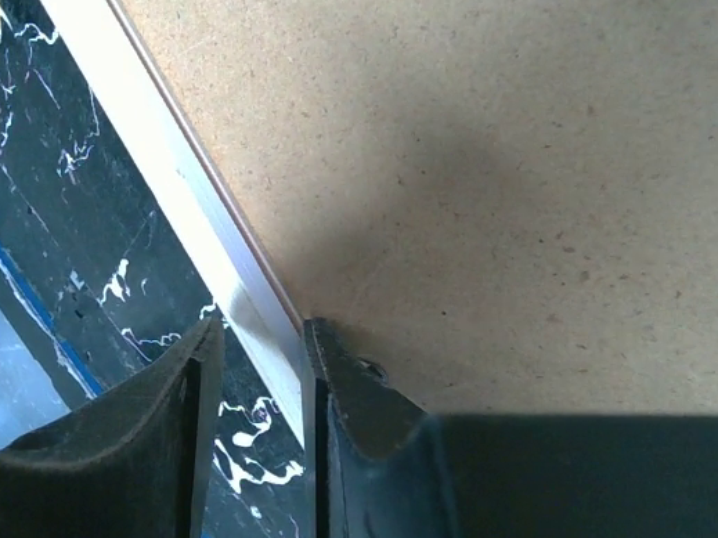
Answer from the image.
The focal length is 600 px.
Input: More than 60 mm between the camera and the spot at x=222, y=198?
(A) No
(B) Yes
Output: B
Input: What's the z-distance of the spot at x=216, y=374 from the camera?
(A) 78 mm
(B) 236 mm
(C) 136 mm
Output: C
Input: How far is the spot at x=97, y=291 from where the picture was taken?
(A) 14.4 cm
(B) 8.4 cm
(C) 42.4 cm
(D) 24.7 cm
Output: D
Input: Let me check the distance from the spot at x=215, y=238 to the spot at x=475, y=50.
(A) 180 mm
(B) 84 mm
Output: B
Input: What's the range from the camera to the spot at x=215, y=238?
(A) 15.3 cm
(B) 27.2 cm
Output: A
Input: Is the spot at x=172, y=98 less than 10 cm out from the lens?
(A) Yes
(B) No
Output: B
